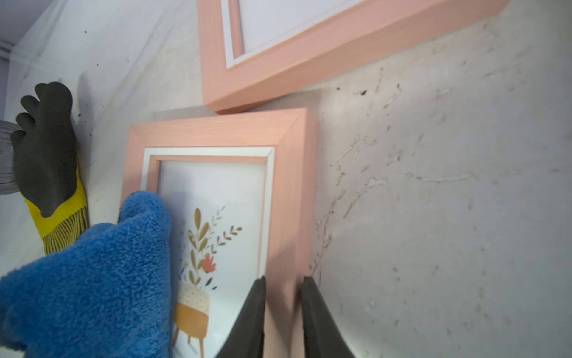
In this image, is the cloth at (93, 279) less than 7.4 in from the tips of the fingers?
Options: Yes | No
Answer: Yes
